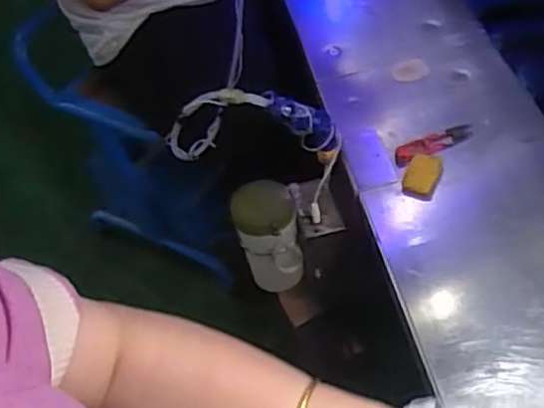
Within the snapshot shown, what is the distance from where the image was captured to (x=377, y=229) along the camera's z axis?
2.328 ft

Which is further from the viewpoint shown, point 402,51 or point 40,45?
point 40,45

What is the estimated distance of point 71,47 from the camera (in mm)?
1274

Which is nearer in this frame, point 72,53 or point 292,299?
point 292,299

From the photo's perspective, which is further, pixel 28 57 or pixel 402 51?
pixel 28 57

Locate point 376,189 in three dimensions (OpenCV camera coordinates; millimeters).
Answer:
(118, -16, 739)

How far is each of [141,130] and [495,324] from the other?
2.645 ft

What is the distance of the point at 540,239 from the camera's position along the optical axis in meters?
0.669

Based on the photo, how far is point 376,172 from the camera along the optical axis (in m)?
0.752

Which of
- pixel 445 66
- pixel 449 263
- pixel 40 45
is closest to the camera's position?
pixel 449 263

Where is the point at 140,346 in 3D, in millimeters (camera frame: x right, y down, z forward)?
(-78, 85, 399)

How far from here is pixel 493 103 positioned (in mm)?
784

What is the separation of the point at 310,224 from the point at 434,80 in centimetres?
24.9

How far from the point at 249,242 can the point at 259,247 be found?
14 mm

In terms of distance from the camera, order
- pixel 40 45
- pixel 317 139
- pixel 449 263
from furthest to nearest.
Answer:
pixel 40 45 → pixel 317 139 → pixel 449 263

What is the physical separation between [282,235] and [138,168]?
0.726m

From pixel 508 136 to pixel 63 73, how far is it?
0.892 metres

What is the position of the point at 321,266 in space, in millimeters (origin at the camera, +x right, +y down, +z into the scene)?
(63, 79, 838)

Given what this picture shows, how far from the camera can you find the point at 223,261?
5.048ft

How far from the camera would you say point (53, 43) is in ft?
4.179

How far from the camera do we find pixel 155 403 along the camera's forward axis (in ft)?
1.283

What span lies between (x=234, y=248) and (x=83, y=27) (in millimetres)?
595

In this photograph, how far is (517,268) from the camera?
648 mm
